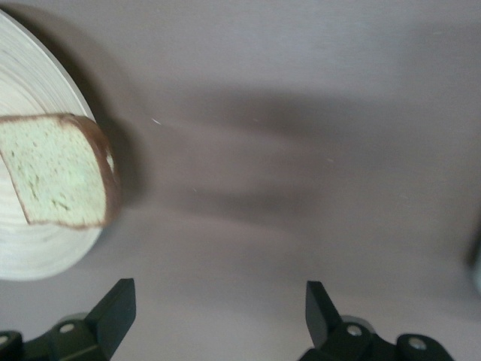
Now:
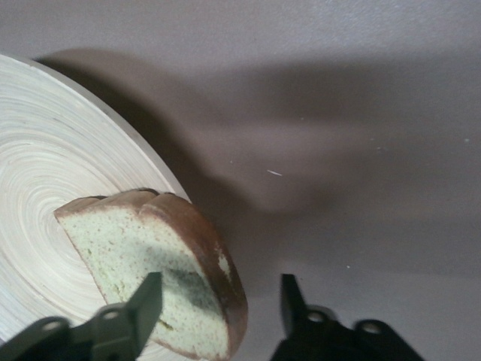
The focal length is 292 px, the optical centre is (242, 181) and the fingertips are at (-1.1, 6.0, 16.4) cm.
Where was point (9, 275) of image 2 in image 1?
out of view
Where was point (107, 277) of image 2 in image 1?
[25, 175]
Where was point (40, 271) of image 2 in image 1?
out of view
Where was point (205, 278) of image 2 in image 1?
[97, 166]
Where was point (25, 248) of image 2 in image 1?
out of view
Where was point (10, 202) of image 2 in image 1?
out of view
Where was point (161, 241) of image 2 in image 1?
[73, 142]
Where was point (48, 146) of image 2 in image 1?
out of view
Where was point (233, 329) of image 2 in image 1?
[109, 199]
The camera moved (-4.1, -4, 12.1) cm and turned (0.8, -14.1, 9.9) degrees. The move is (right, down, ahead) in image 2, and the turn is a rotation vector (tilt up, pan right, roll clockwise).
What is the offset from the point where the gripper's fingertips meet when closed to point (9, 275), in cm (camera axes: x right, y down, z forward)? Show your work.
In image 1: out of view, so can't triangulate
Estimated depth ≈ 28.8 cm
Right of the camera ≈ -23.3 cm
Down from the camera ≈ 9.4 cm
From the fingertips = (right, down, depth) − fingertips = (-23.3, 9.4, 28.8) − (-1.1, 6.0, 16.4) = (-22.2, 3.4, 12.4) cm
Between the fingers? no
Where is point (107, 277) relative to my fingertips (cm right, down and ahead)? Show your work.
In image 1: (25, 175)
Lens distortion: small
Without the rotation = (25, 175) rotated by (-0.8, 14.1, -9.9) degrees = (123, 206)
Shift in y = 206 − 277 = -71 px
Pixels from centre = 206 − 181 = 25 px
Depth = (focal length × move down − pixels from centre × move ahead) ÷ shift = (292 × (-4) − 25 × 12.1) ÷ (-71) = (-1168 − 302.5) ÷ (-71) = -1470.5 ÷ (-71) = 20.7 cm
Right of the camera = (x − centre x) × depth ÷ focal length = (107 − 242) × 20.7 ÷ 292 = -9.6 cm
Down from the camera = (y − centre y) × depth ÷ focal length = (277 − 181) × 20.7 ÷ 292 = 6.8 cm
From the fingertips = (right, down, depth) − fingertips = (-9.6, 6.8, 20.7) − (-1.1, 6.0, 16.4) = (-8.5, 0.8, 4.3) cm
Between the fingers? no
